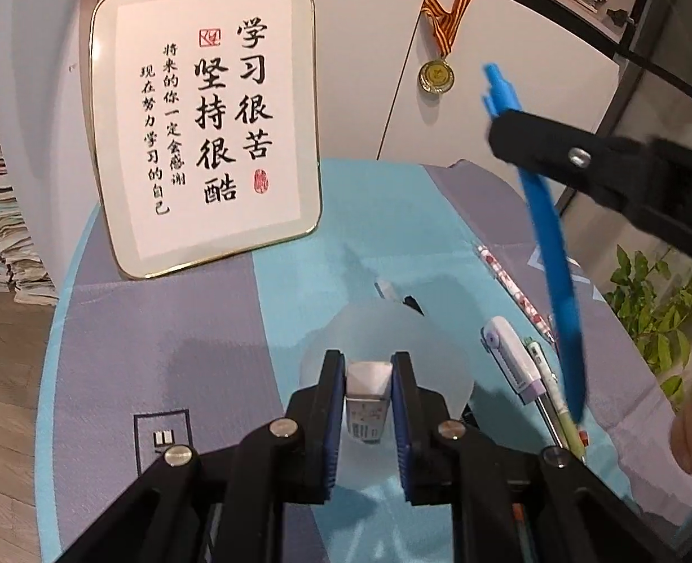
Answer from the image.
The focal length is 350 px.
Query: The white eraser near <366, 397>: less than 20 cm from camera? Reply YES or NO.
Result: YES.
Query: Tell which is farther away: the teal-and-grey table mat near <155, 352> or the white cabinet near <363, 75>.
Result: The white cabinet.
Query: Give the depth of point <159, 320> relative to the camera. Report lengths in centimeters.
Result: 23.4 cm.
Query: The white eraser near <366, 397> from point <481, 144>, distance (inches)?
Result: 26.9 in.
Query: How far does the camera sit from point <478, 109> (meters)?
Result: 0.586 m.
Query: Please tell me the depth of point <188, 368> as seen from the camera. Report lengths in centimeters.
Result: 21.5 cm.
